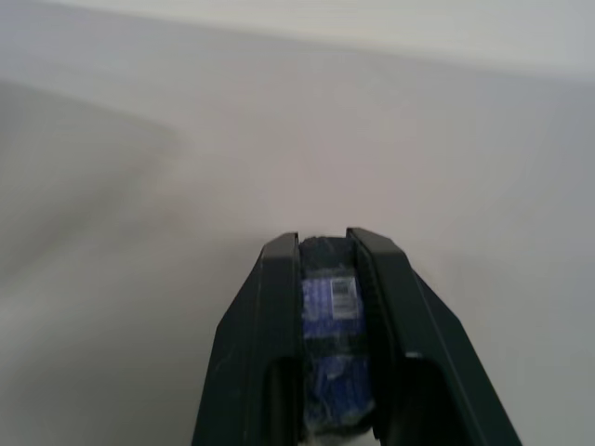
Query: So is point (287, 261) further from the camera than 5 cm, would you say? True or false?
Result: true
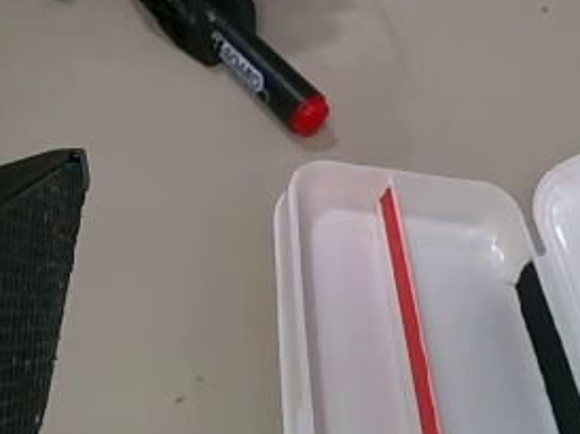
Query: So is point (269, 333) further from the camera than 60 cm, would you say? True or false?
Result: false
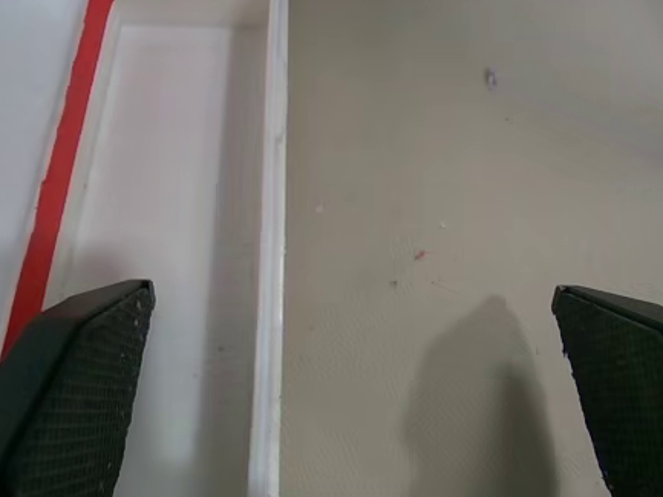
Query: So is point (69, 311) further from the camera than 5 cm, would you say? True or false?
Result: true
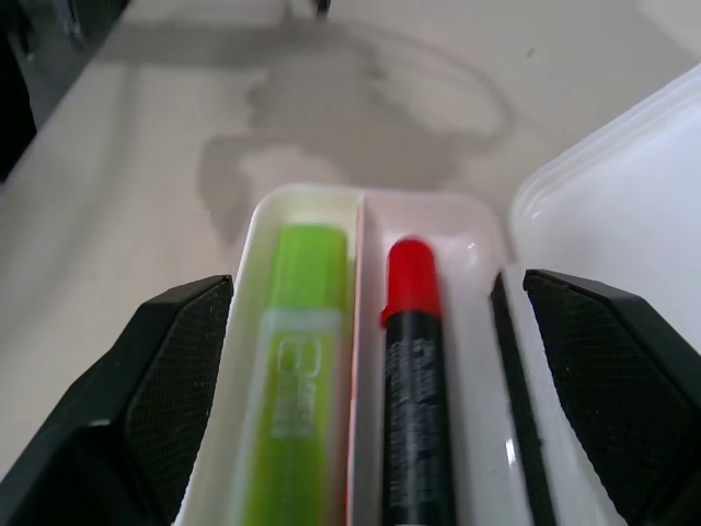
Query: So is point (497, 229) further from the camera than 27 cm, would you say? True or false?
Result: false
